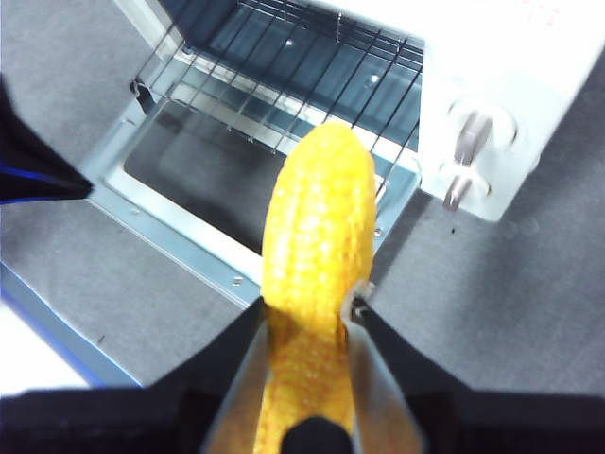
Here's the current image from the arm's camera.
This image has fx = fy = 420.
What is the direct line distance between the spot at <138, 165> and the spot at <89, 135>?
A: 7.8 cm
B: 3.3 cm
C: 5.1 cm
D: 12.1 cm
Answer:
A
Distance of the spot at <545, 190> from the lens?
A: 15.2 cm
B: 23.4 cm
C: 36.1 cm
Answer:
C
ok so the spot at <89, 135> and the spot at <441, 39>, which one is further away from the camera in this shot
A: the spot at <89, 135>
B: the spot at <441, 39>
Answer:
A
